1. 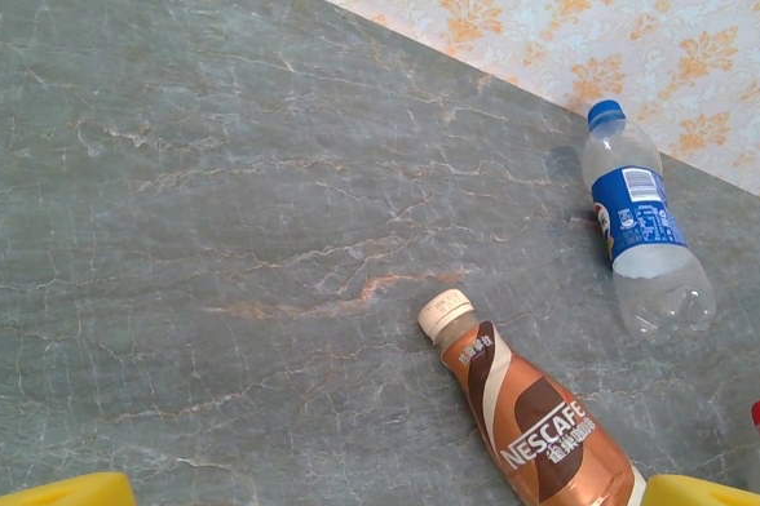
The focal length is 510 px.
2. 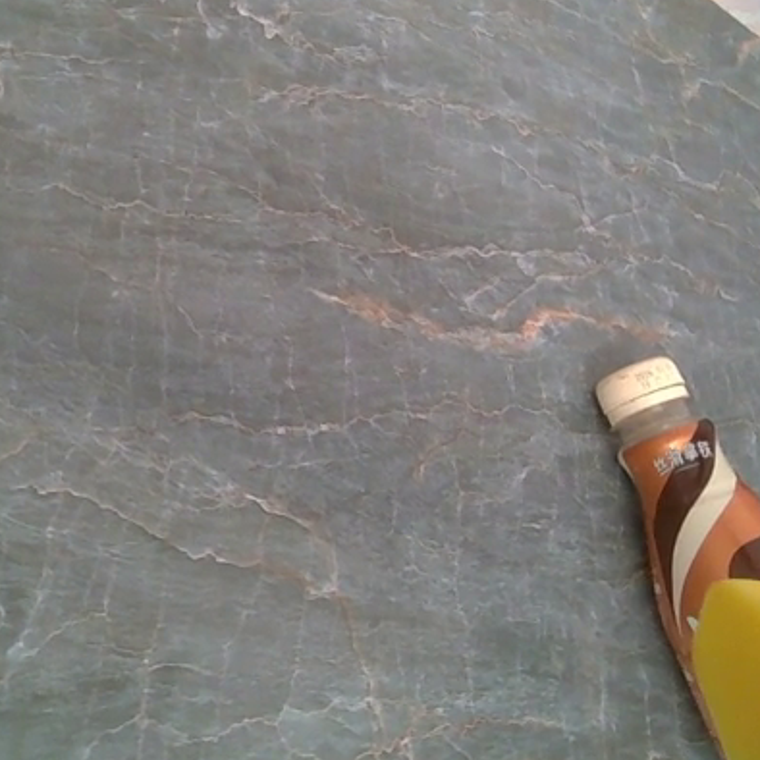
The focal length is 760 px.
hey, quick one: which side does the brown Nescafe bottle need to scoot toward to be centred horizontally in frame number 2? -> left
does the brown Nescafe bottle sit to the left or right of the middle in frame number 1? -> right
